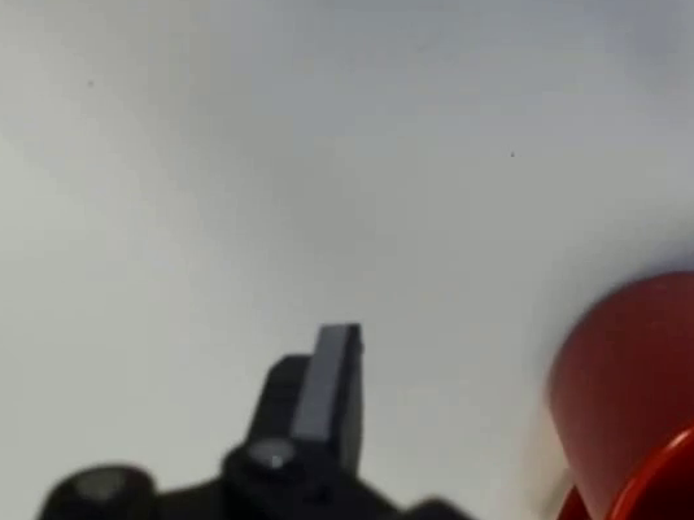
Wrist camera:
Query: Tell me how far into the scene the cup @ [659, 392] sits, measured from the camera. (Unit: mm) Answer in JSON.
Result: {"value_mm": 241}
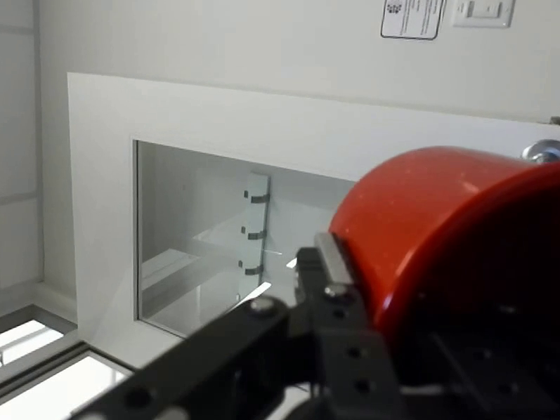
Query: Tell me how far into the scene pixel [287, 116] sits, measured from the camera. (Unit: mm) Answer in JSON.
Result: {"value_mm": 1343}
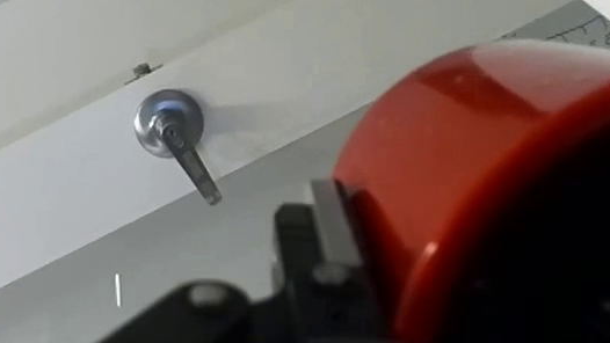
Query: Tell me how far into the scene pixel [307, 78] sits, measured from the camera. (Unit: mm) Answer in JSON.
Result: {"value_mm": 1239}
